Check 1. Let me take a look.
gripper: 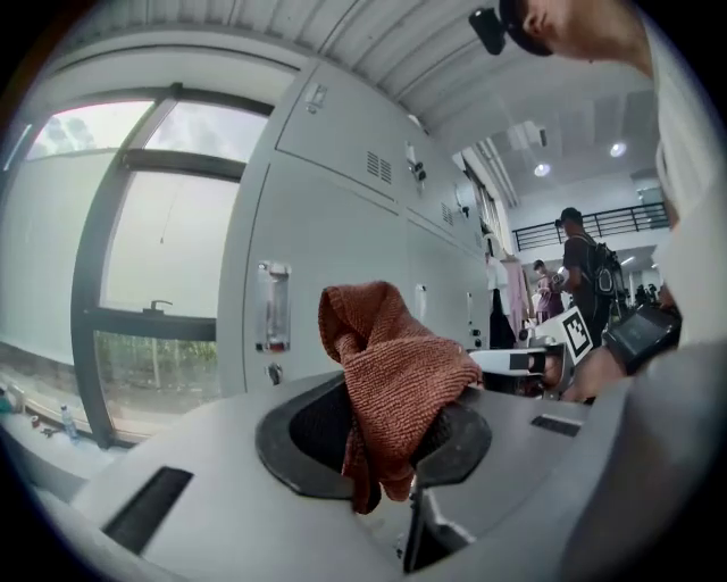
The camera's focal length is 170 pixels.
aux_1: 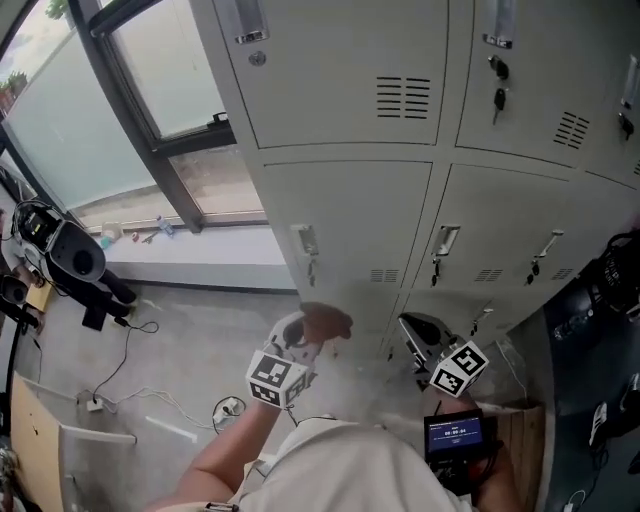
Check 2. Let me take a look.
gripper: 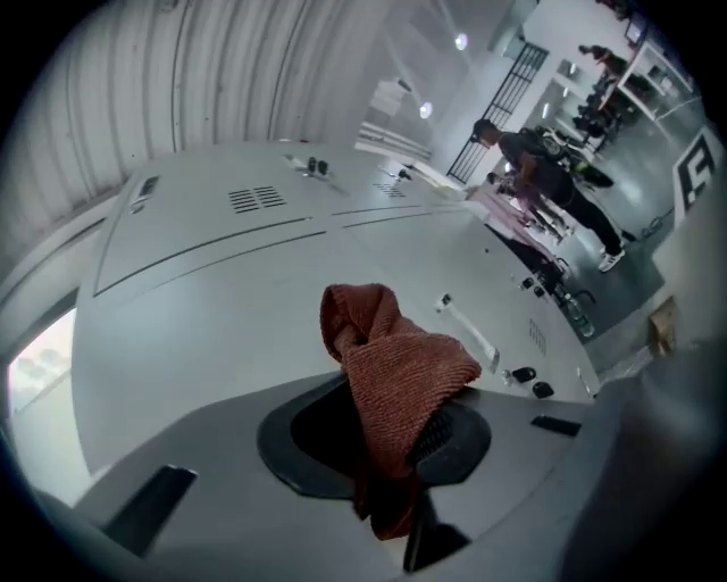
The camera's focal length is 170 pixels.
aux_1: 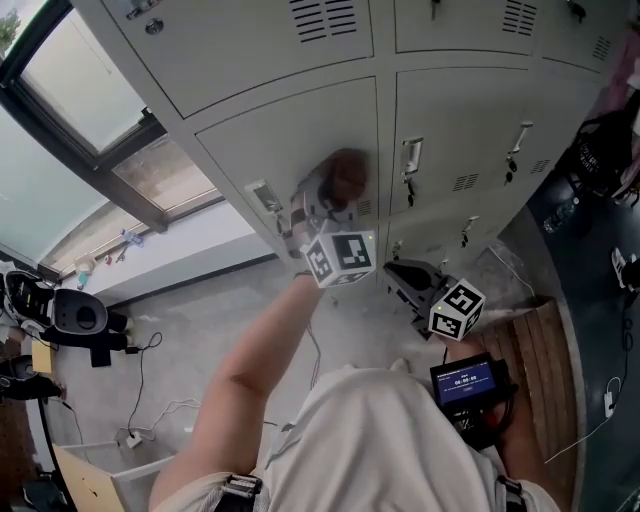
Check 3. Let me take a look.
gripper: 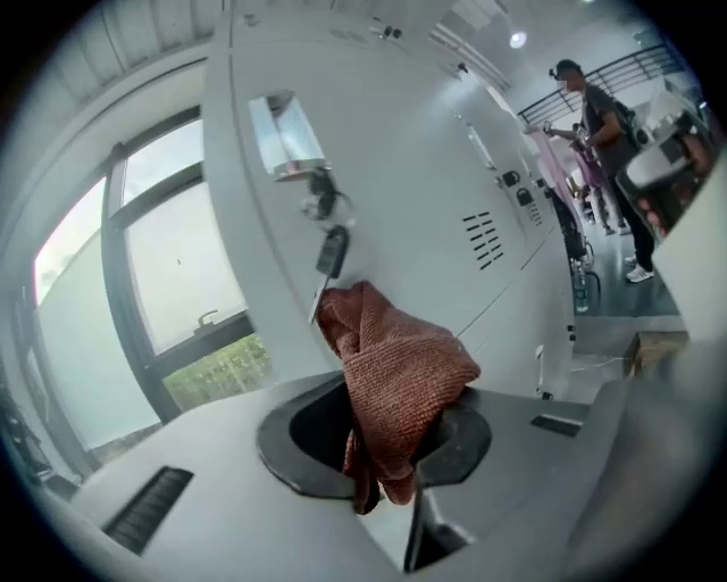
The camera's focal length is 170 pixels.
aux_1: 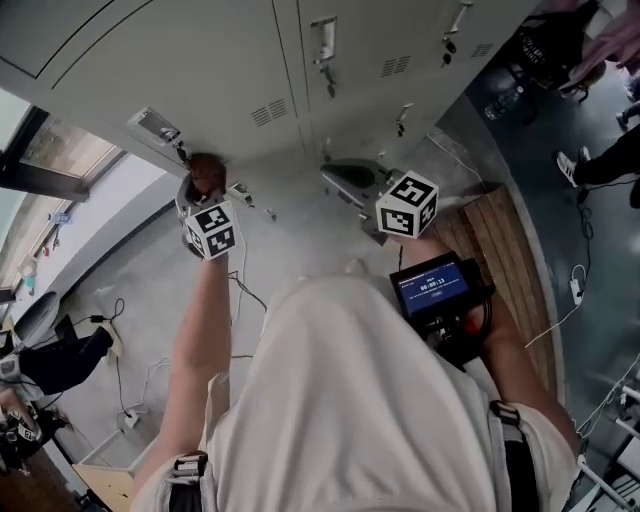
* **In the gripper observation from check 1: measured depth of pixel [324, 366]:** 9.0 inches
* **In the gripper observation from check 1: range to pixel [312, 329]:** 8.9 inches
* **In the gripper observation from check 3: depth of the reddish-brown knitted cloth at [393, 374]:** 2.7 inches
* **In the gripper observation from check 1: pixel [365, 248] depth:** 11.3 inches
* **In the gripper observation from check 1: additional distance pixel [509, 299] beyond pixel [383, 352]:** 44.8 inches
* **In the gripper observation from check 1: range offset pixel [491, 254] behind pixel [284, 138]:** 43.7 inches
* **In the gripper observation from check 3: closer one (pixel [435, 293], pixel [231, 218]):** pixel [231, 218]
